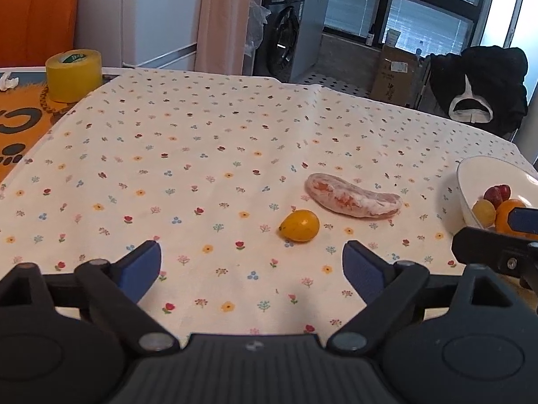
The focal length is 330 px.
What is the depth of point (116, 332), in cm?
6.4
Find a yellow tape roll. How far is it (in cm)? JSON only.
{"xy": [73, 74], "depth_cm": 36.5}
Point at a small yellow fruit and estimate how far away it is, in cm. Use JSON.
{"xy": [299, 225], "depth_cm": 23.5}
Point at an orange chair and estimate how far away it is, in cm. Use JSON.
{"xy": [24, 12], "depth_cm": 75.9}
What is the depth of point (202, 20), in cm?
108.7
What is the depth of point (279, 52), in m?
1.842
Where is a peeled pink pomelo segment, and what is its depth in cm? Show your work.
Location: (352, 201)
Opposite edges: (346, 215), (355, 185)
Apparent size = sqrt((355 - 346)^2 + (215 - 185)^2) = 31 px
Real size: about 2.7 cm
Depth = focal length * real size / apparent size = 330 * 2.7 / 31 = 28.7 cm
